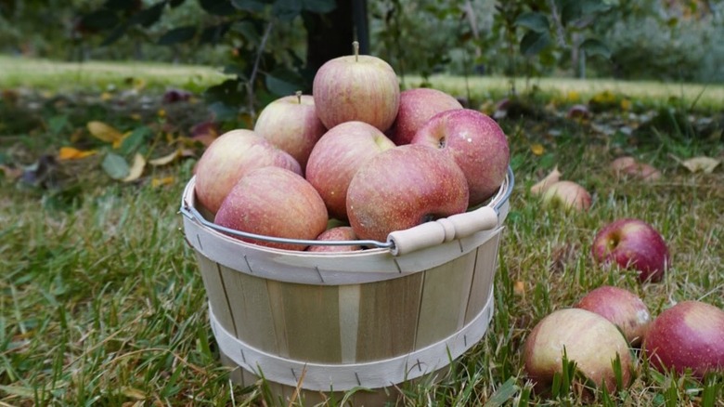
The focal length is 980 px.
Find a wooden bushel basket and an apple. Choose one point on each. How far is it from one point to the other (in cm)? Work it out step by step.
Wooden bushel basket: at (351, 305), depth ≈ 64.5 cm
Apple: at (405, 190), depth ≈ 65.2 cm
Offset across the image ≈ 8.4 cm
Depth offset = 65.2 - 64.5 = 0.7 cm
Total distance = √(offset across the image² + depth offset²) = √(8.4² + 0.7²) = 8.4 cm
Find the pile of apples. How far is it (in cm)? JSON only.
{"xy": [351, 161], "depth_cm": 70.2}
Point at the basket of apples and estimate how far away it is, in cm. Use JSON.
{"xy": [351, 233], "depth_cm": 69.0}
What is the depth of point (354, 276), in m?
0.63
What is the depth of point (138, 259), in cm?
89.8
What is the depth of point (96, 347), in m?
0.75
